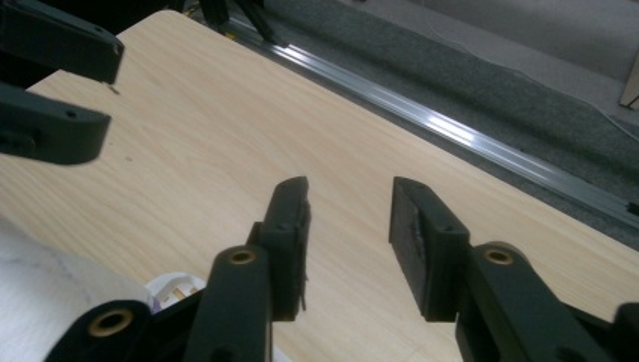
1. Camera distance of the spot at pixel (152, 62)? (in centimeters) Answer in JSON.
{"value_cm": 41.8}
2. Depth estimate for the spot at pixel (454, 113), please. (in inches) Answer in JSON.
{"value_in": 47.1}
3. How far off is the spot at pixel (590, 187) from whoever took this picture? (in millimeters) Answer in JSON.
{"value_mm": 1027}
